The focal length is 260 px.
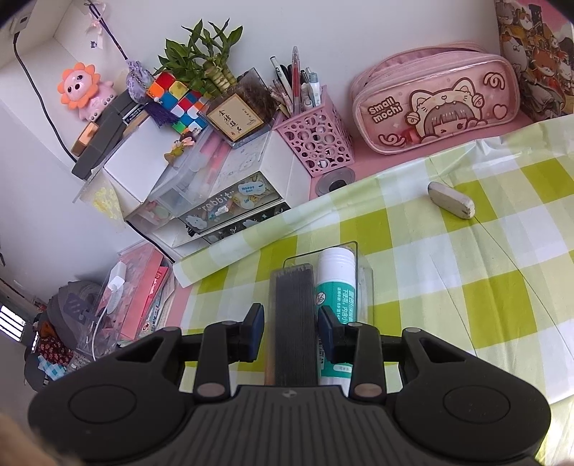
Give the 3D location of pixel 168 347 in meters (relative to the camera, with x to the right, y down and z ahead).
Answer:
(-0.037, 0.031, 0.073)

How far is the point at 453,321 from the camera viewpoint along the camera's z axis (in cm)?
17.1

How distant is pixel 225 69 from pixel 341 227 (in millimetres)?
251

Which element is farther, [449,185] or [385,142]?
[385,142]

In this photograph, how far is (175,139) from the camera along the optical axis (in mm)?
341

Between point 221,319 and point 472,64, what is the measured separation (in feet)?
1.39

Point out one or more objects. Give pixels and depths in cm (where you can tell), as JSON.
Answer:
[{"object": "plant", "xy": [205, 61], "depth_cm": 27.3}, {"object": "flat grey case", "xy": [294, 323]}, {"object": "glue stick", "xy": [337, 283], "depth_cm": 18.1}, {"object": "pink pen holder", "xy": [316, 143], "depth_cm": 33.3}, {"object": "grey eraser", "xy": [452, 199], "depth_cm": 20.4}, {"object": "pink pencil case", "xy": [438, 104], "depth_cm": 23.2}]

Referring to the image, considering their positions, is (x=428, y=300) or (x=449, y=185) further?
(x=449, y=185)

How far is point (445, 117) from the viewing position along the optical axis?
242 mm

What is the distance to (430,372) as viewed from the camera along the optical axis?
0.06 m

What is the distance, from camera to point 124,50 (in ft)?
0.85

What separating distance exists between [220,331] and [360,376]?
4.9cm

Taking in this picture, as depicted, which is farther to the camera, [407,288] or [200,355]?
[407,288]

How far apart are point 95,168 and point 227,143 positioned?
18.7 centimetres

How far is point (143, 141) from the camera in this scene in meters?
0.29

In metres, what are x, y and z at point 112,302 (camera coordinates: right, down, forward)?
(-0.428, 0.129, 0.537)

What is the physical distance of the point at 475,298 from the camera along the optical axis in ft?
0.55

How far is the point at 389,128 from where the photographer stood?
0.27 meters
